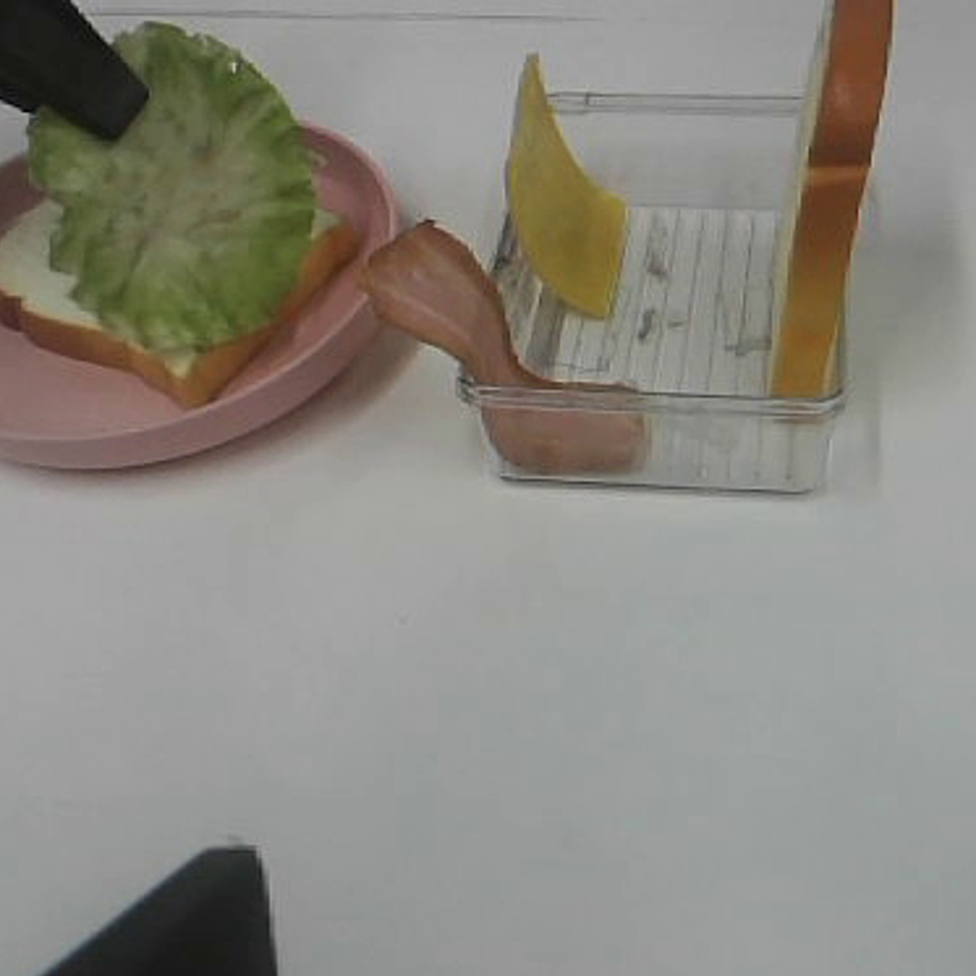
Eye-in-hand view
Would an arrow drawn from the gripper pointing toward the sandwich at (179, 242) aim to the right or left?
Left

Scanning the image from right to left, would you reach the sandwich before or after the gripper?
After

